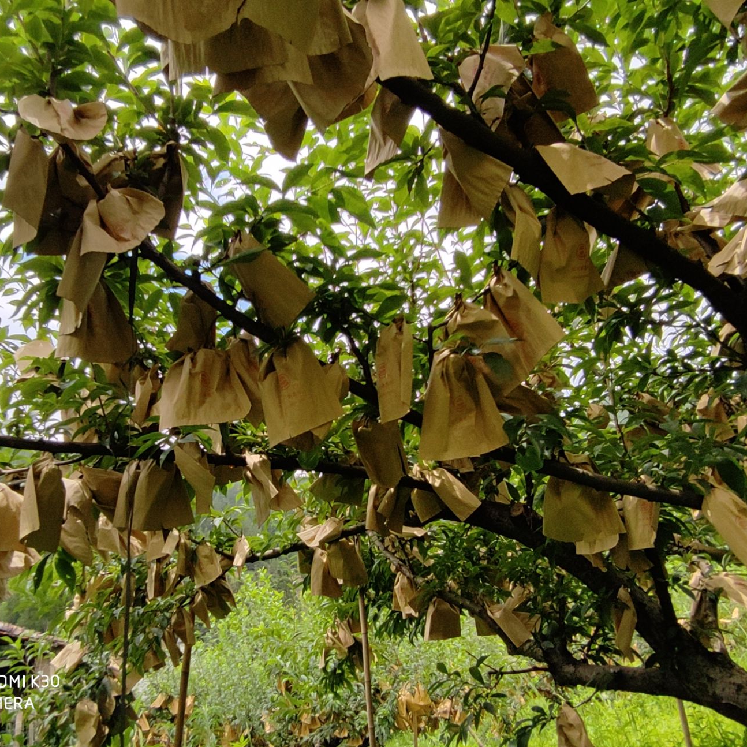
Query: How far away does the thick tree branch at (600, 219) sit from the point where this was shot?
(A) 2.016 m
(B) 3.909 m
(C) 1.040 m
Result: C
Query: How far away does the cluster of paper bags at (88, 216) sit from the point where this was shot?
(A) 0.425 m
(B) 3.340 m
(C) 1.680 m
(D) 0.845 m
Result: D
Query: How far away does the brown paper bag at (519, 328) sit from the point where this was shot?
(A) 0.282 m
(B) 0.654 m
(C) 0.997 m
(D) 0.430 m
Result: C
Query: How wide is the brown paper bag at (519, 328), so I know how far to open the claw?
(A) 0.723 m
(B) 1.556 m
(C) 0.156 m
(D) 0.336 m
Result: C
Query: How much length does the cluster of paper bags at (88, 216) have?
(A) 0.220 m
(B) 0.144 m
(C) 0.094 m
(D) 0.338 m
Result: D
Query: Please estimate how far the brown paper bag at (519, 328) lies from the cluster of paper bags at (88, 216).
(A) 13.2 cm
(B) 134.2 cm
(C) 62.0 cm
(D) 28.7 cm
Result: C
